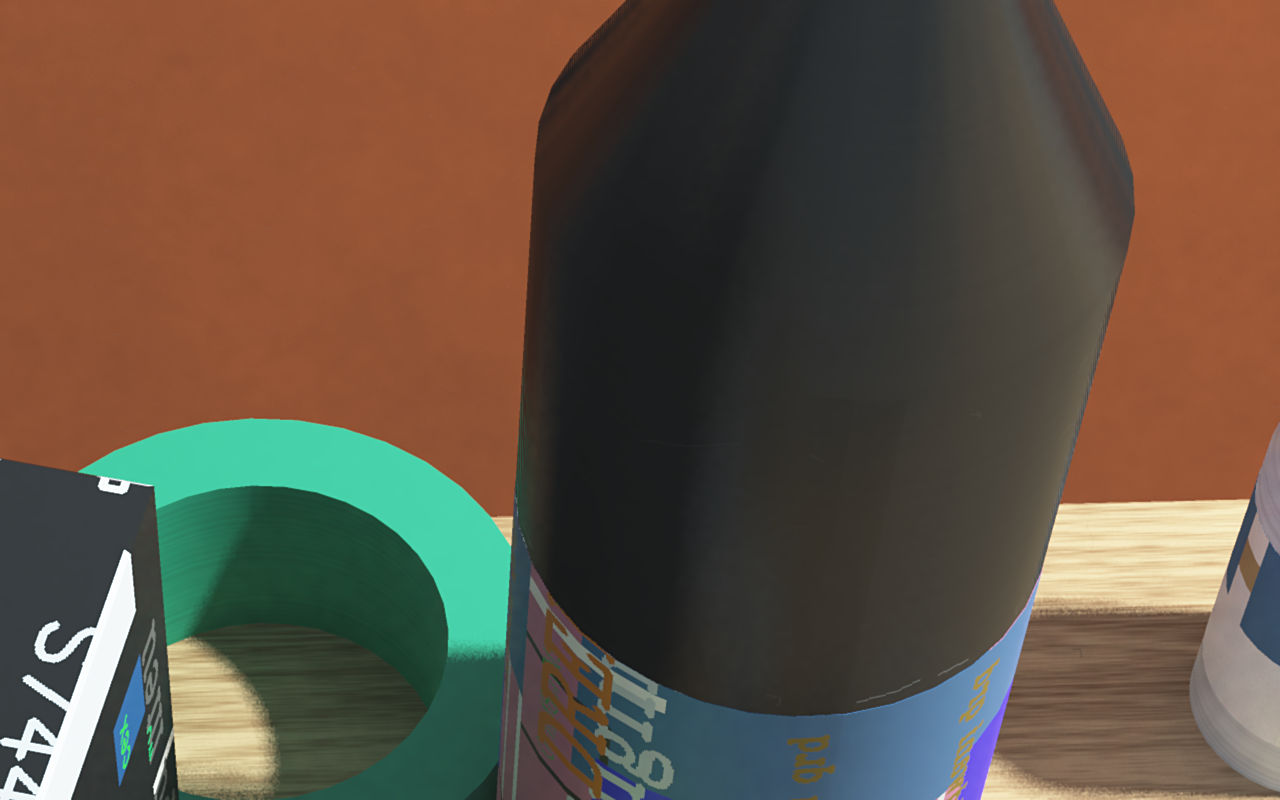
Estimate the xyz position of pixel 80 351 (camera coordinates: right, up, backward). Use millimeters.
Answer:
(-189, 16, -1098)

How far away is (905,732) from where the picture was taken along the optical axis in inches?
20.34

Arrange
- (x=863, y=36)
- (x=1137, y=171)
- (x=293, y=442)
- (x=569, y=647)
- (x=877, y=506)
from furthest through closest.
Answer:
(x=1137, y=171) > (x=293, y=442) > (x=569, y=647) > (x=877, y=506) > (x=863, y=36)

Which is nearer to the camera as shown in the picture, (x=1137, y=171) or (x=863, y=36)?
(x=863, y=36)

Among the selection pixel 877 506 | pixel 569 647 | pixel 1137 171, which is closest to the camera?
pixel 877 506

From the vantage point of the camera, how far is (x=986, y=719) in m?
0.539

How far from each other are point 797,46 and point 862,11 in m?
0.010

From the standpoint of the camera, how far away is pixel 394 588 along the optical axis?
0.672 metres

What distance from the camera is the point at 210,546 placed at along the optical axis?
2.213 ft

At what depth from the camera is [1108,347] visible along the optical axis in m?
1.140

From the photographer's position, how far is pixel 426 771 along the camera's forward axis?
62.1cm

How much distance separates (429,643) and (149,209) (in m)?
0.411

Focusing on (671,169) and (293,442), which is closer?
(671,169)

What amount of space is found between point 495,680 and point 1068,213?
0.719ft

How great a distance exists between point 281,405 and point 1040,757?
0.492 meters

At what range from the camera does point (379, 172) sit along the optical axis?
3.420 feet

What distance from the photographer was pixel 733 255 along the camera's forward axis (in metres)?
0.441

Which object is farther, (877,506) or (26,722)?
(877,506)

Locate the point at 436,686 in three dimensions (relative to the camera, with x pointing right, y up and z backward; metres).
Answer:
(-0.042, -0.059, -0.673)

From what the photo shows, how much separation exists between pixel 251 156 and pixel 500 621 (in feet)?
1.370

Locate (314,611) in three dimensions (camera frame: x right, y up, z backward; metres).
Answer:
(-0.070, -0.045, -0.694)

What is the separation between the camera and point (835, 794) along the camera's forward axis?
52.4cm

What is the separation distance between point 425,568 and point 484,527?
0.61 inches
